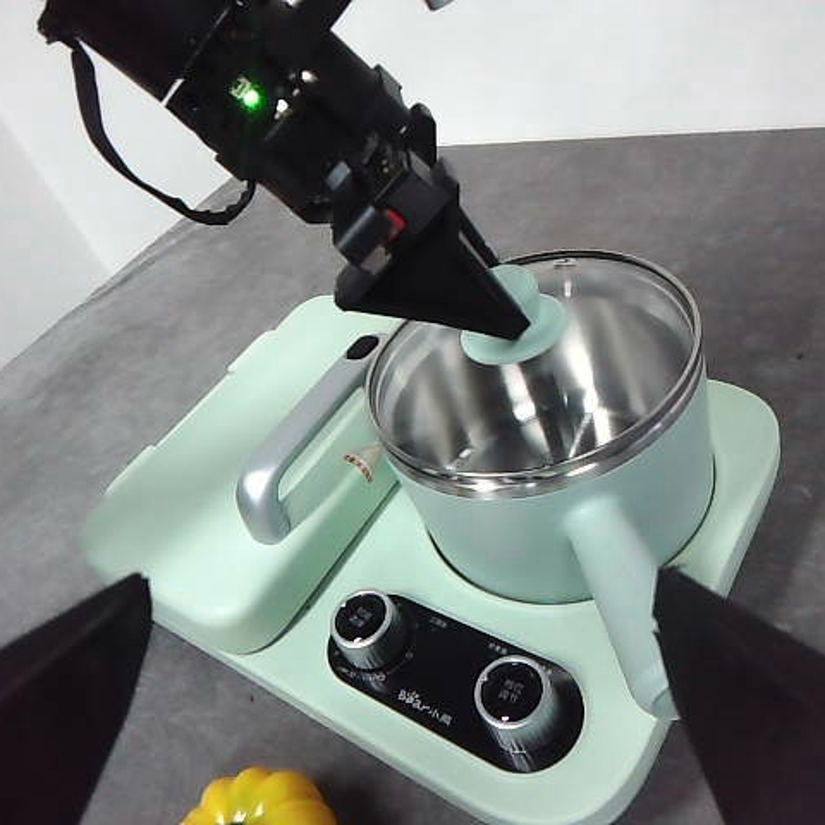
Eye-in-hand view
Q: How far forward must the end effector still travel before its fingertips draw level with the yellow pumpkin?
A: 16.2 centimetres
Q: Which way is the yellow pumpkin from the fingertips, left or right, and how far?
A: 6.7 centimetres left
Q: Give the vertical distance between the gripper's pointing direction and the yellow pumpkin in the hand-mounted camera view.
A: 22.0 centimetres down
